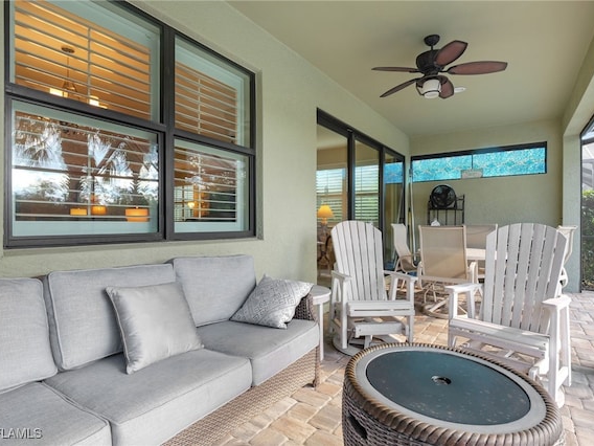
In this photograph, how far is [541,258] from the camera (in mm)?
2307

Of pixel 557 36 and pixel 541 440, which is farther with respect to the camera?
pixel 557 36

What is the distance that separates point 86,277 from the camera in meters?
1.66

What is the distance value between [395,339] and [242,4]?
3243 mm

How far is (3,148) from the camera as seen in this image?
1.66 meters

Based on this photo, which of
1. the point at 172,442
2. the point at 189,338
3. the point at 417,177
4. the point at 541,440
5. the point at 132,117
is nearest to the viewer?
the point at 541,440

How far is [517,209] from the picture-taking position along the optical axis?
6.12 m

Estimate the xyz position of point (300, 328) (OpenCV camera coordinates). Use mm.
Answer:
(25, 677, 2150)

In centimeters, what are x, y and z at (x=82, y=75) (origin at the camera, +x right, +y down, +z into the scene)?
(-130, -89, 205)

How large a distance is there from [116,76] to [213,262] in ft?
4.52

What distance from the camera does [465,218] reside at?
658 centimetres

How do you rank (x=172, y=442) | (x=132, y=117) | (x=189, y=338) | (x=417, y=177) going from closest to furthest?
1. (x=172, y=442)
2. (x=189, y=338)
3. (x=132, y=117)
4. (x=417, y=177)

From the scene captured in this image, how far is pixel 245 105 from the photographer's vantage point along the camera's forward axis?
3.19 meters

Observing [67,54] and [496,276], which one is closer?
[67,54]

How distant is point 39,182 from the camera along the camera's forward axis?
186 cm

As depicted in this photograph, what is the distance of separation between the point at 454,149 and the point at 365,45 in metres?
4.11

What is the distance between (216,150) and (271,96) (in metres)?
0.83

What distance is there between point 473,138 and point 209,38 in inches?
222

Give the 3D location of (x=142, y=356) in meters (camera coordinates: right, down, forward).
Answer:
(-0.70, 0.61, 1.53)

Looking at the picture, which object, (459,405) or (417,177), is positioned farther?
(417,177)

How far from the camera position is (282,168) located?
340 cm

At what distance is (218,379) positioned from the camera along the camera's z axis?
150cm

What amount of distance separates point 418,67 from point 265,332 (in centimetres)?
287
